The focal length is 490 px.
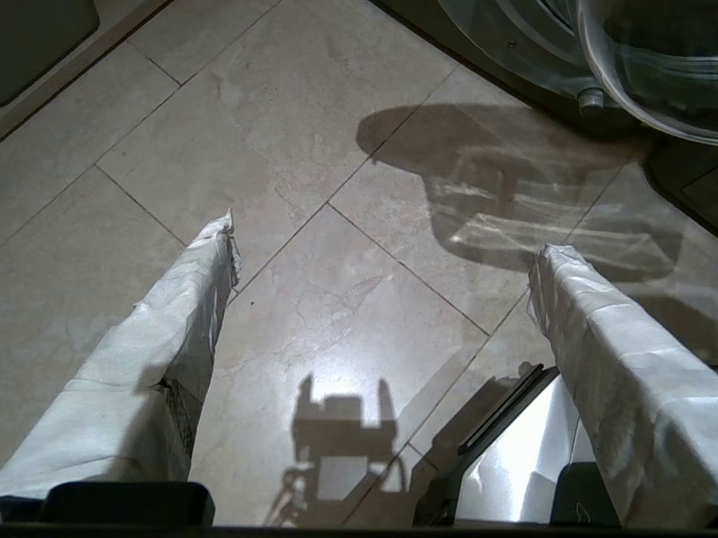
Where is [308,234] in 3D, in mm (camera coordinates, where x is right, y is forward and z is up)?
(-86, 810, 58)

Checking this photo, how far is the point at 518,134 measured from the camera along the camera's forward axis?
879mm

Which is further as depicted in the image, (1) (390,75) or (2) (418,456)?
(1) (390,75)

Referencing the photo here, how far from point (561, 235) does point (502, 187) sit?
127mm

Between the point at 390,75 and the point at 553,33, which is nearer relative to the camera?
the point at 553,33

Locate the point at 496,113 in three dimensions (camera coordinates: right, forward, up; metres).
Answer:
(0.244, 0.888, 0.280)

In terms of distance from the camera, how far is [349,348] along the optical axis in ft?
2.50

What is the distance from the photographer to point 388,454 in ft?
2.37

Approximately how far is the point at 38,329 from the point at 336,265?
1.583 ft

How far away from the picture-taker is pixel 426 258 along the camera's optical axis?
2.657ft

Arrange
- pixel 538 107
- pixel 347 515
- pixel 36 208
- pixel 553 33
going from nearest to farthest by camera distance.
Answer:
pixel 553 33 < pixel 347 515 < pixel 36 208 < pixel 538 107

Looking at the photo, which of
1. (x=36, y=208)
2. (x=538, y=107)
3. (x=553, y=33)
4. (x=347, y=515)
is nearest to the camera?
(x=553, y=33)

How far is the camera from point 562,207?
84.6 cm

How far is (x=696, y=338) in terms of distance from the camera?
2.613 ft

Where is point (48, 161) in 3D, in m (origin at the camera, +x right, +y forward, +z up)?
(-0.533, 0.813, 0.184)

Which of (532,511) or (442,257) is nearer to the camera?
(532,511)

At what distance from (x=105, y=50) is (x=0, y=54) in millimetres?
179

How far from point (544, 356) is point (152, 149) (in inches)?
29.06

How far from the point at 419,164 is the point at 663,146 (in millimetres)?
406

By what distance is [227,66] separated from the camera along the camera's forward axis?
0.89 metres

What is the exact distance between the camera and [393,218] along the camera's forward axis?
0.83 m

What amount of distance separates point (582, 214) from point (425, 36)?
1.421ft

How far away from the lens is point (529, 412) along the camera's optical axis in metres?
0.50
